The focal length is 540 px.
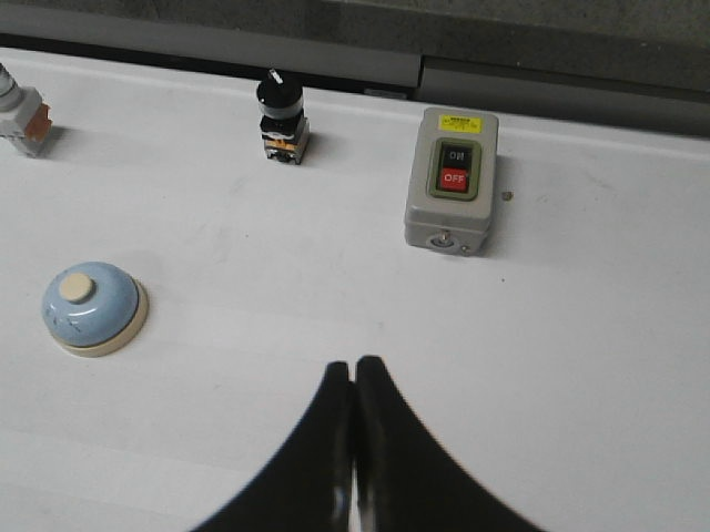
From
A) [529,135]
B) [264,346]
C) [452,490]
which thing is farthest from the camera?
[529,135]

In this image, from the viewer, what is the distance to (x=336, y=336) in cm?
37.1

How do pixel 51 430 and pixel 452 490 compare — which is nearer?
pixel 452 490

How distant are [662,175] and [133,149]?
0.433 metres

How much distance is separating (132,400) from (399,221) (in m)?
0.223

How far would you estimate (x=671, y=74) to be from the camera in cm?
41.0

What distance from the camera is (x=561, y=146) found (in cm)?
46.0

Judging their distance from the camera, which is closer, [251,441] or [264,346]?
[251,441]

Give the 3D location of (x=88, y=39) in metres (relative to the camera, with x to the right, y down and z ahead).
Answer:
(-0.243, -0.197, 0.508)

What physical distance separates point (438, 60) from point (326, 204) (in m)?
0.155

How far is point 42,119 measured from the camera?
1.447 feet

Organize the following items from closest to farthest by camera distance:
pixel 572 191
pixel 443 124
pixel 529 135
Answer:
pixel 443 124 → pixel 572 191 → pixel 529 135

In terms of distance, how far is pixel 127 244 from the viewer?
16.08 inches

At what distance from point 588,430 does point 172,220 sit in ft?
1.061

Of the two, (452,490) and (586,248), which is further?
(586,248)

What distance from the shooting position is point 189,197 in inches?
16.99

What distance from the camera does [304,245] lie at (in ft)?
1.340

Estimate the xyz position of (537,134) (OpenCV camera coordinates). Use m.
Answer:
(0.158, -0.101, 0.467)

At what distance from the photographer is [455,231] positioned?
1.237 ft

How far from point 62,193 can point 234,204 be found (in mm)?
136

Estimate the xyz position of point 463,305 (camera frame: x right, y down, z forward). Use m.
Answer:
(0.078, 0.037, 0.381)

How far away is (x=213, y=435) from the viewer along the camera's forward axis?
1.106ft
